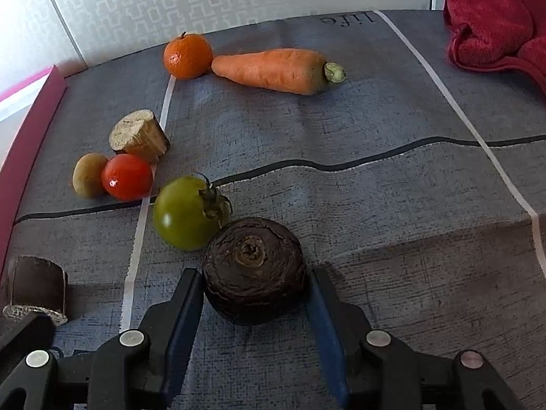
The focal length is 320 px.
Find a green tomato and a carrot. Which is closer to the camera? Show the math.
Green tomato: at (189, 211), depth ≈ 13.0 cm
Carrot: at (294, 70), depth ≈ 18.6 cm
Compare the depths: 13.0 < 18.6
Closer to the camera: green tomato
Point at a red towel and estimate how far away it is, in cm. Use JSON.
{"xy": [504, 20], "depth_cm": 17.3}
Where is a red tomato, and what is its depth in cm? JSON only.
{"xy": [128, 175], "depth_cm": 16.2}
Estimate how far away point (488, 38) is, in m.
0.176
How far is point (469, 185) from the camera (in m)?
0.134
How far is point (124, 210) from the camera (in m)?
0.173
